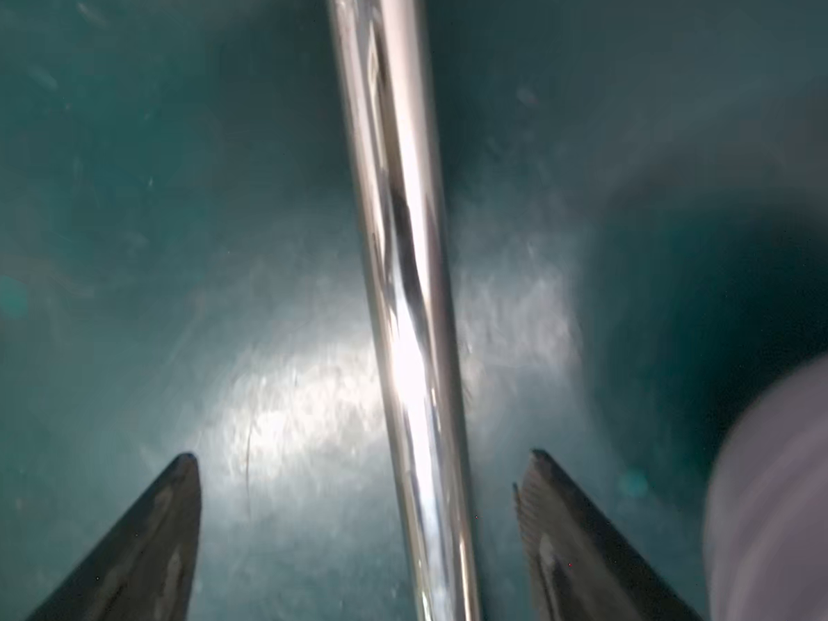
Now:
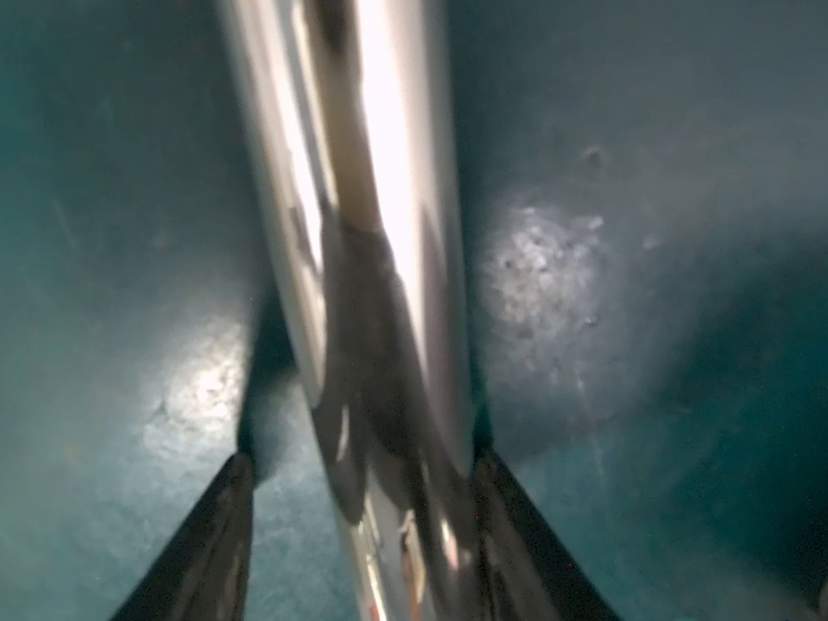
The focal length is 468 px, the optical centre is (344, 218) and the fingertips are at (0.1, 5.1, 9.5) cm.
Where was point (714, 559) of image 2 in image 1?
[646, 408]
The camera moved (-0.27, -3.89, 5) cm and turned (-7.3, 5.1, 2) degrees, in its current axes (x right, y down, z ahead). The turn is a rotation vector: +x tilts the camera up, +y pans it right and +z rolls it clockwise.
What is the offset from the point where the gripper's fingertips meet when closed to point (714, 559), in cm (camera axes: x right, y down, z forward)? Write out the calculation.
Match in image 1: (646, 408)
Lens distortion: small
Corrected for the turn = (646, 408) rotated by (7.3, -5.1, -2) degrees = (585, 325)
Parallax in y = 325 - 559 = -234 px
Pixels from centre = 325 - 218 = 107 px
Depth = (focal length × move down - pixels from centre × move ahead) / parallax = (468 × (-3.89) - 107 × 5) / (-234) = (-1820.52 - 535) / (-234) = -2355.52 / (-234) = 10.1 cm
Right of the camera ≈ 8.0 cm
Down from the camera ≈ 6.9 cm
From the fingertips = (right, down, depth) - fingertips = (8.0, 6.9, 10.1) - (0.1, 5.1, 9.5) = (7.9, 1.8, 0.6) cm
Is that point where the fingertips would close? no
